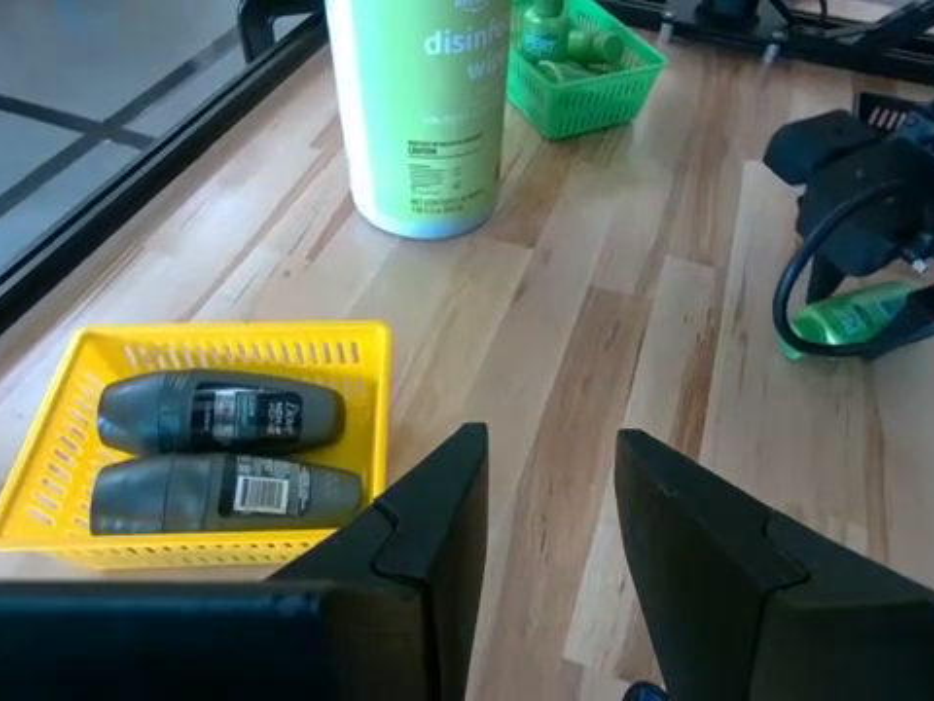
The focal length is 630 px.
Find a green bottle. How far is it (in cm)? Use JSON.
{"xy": [849, 318], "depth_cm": 37.1}
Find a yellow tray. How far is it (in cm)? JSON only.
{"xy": [329, 353], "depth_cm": 32.3}
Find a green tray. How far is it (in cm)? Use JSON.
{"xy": [573, 108], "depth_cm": 50.5}
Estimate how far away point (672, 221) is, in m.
0.471
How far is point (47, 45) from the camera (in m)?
2.334
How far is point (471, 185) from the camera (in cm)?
41.6
